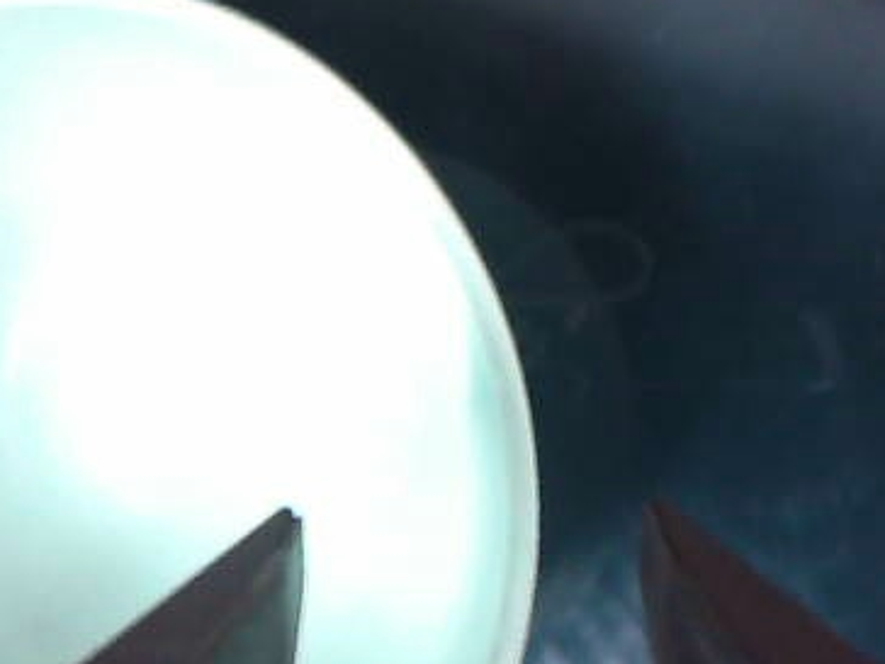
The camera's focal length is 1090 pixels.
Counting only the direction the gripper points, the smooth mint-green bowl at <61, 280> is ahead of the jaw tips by 64 millimetres.
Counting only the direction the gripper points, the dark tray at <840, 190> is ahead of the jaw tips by 53 millimetres.
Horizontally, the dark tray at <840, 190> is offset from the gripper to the right.
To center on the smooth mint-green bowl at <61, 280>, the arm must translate left.
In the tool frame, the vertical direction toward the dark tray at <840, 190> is up.
